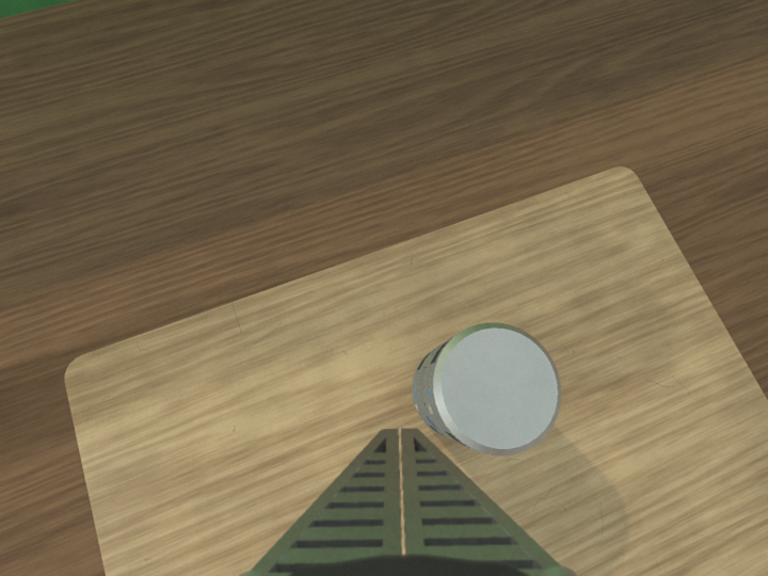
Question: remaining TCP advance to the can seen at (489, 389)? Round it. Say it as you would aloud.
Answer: Eleven centimetres.

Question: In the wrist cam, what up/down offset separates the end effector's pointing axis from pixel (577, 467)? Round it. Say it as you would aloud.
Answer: Down thirteen centimetres.

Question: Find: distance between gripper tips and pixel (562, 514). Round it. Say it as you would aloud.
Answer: Twenty-eight centimetres.

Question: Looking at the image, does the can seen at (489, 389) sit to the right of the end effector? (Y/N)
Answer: Y.

